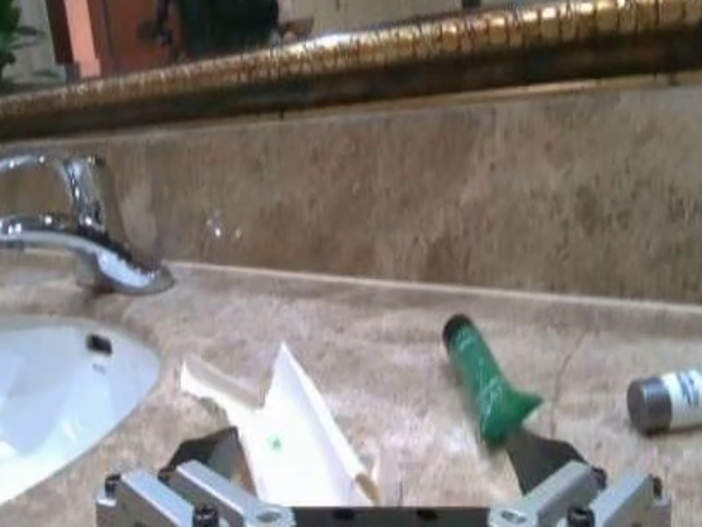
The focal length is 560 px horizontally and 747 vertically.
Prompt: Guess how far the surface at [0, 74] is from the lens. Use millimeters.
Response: Around 1211 millimeters

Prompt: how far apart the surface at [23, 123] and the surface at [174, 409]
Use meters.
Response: Around 0.584 meters

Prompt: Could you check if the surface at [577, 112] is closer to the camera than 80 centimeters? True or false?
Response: True

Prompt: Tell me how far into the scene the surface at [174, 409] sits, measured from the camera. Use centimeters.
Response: Around 38.9 centimeters

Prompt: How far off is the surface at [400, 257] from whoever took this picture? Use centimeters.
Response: Around 53.5 centimeters

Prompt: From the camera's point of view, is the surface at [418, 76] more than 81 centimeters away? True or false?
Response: False

